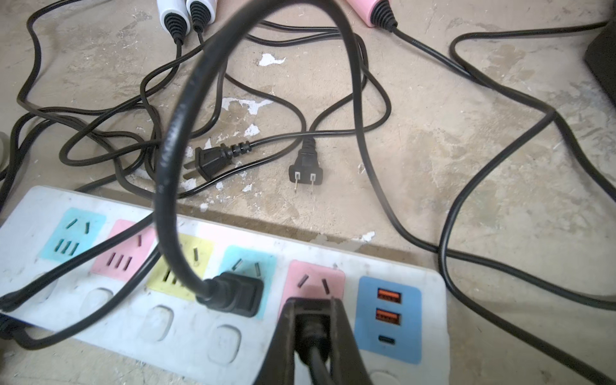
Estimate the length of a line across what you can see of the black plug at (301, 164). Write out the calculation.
Physical span ~ 2.4 cm
Edge pixels: (288, 168), (317, 161)
Span in the image = sqrt((317 - 288)**2 + (168 - 161)**2) = 30 px
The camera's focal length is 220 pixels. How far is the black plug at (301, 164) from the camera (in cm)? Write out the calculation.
Depth = focal length * physical span / span in the image = 220 * 2.4 / 30 = 17.6 cm
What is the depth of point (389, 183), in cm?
18.1
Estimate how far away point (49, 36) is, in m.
0.310
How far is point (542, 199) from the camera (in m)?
0.166
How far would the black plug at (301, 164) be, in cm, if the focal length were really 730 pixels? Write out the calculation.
Depth = focal length * physical span / span in the image = 730 * 2.4 / 30 = 58.4 cm
